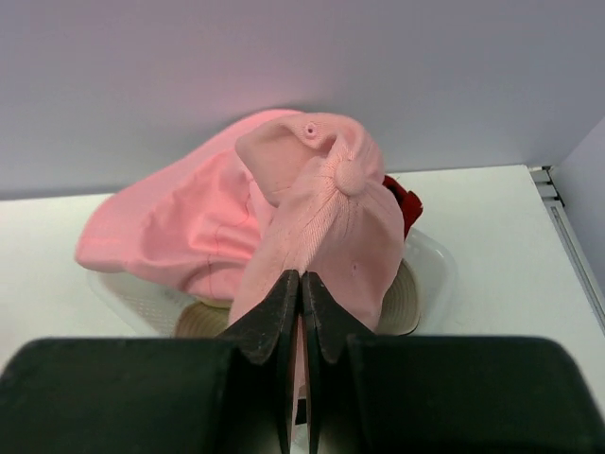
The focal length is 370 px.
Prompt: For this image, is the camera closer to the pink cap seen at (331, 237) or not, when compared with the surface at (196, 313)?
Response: yes

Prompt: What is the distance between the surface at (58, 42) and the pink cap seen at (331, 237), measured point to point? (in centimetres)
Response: about 38.0 cm

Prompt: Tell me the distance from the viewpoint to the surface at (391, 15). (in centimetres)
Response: about 37.0 cm

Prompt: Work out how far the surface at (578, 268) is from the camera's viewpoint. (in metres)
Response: about 0.522 m

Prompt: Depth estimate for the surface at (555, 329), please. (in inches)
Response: about 18.5 in

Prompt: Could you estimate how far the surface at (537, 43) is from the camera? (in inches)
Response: about 16.0 in

